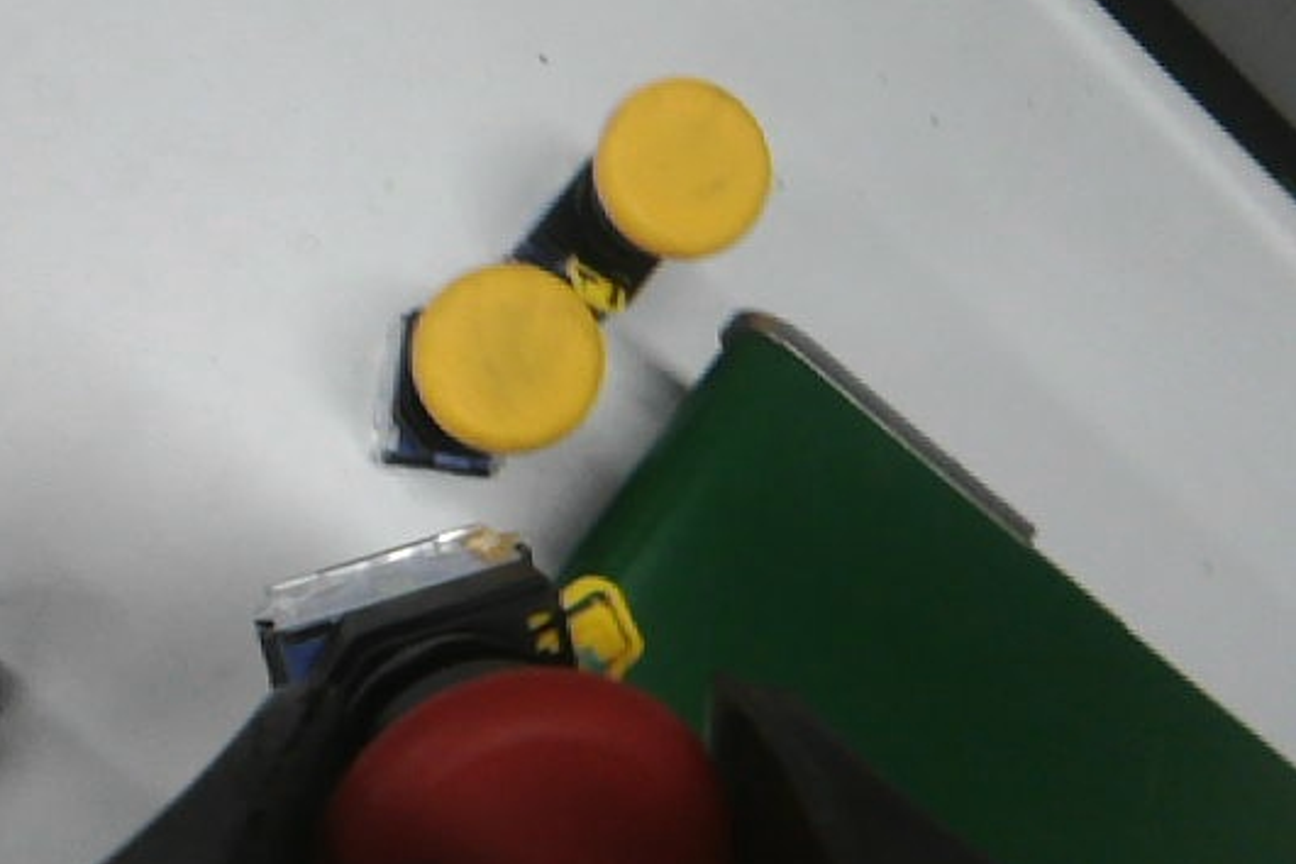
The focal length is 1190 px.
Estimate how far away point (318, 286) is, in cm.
29.7
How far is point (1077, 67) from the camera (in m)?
0.359
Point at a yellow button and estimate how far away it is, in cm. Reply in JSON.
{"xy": [684, 174], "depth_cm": 24.5}
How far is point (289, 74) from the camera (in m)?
0.297
